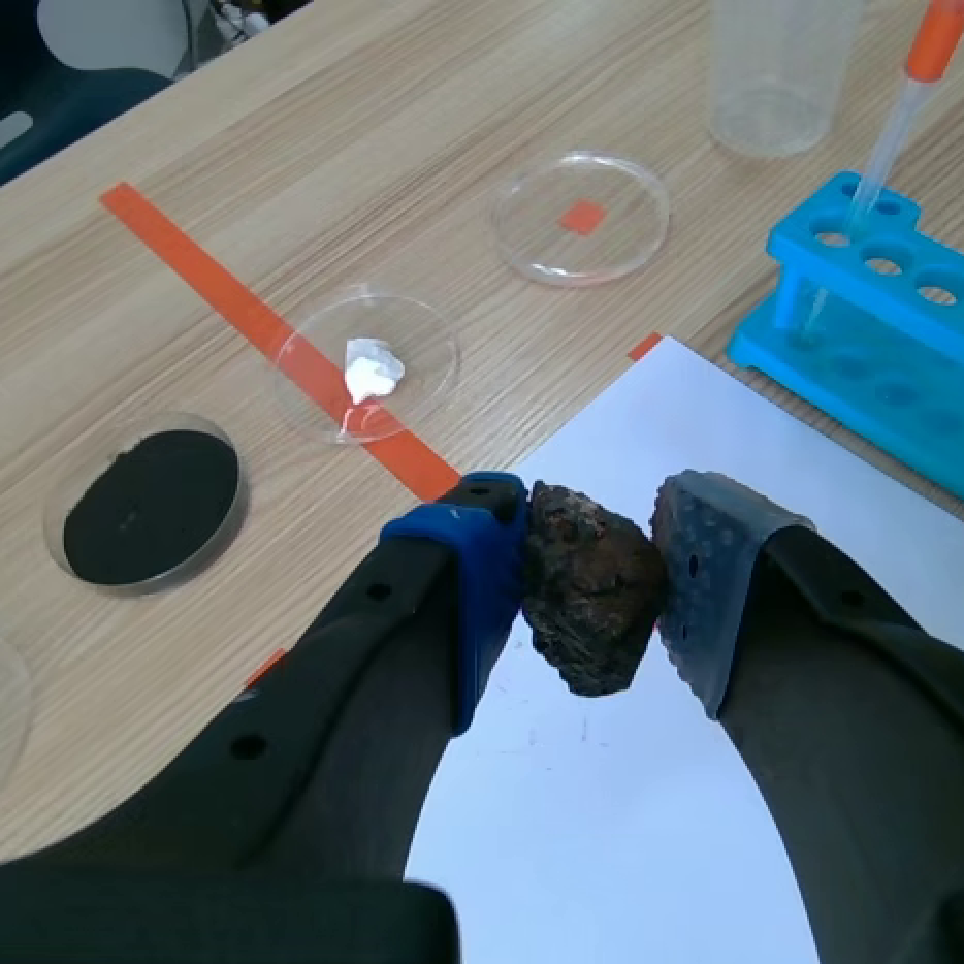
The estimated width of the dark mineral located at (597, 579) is 24 mm.
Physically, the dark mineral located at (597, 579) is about 34 mm in length.
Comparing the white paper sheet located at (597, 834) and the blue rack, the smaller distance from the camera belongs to the white paper sheet.
